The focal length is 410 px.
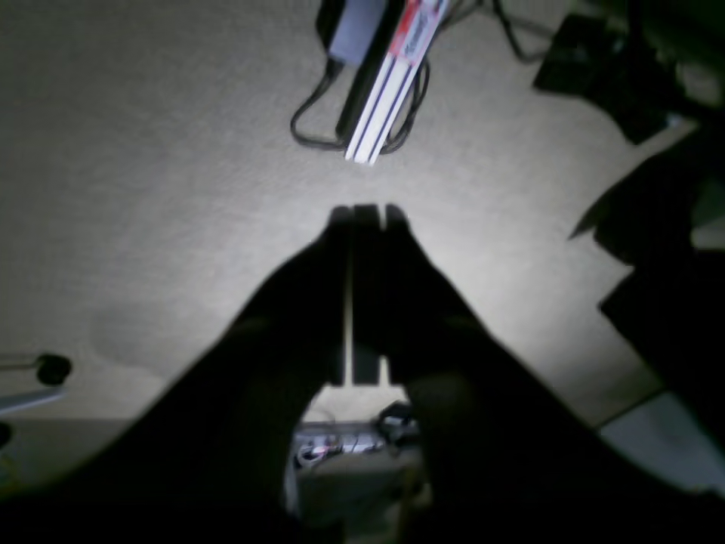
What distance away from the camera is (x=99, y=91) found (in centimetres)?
27.4

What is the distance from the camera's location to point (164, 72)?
27.2 centimetres

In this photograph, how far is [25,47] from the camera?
9.84 inches

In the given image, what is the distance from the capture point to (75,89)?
27.1 cm

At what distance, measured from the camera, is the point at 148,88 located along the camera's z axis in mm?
277

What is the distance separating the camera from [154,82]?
275mm

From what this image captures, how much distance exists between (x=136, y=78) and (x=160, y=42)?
0.030 m

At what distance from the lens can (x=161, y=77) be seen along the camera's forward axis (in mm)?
274

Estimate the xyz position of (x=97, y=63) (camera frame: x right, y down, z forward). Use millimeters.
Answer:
(-169, -133, 263)

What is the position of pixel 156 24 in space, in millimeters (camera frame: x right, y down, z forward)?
(-126, -152, 253)

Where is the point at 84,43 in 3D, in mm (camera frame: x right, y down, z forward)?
(-172, -141, 254)

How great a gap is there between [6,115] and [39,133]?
0.065ft

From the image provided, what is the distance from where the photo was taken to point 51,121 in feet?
0.923

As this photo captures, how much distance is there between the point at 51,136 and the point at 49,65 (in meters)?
0.050

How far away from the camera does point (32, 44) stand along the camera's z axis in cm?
25.0
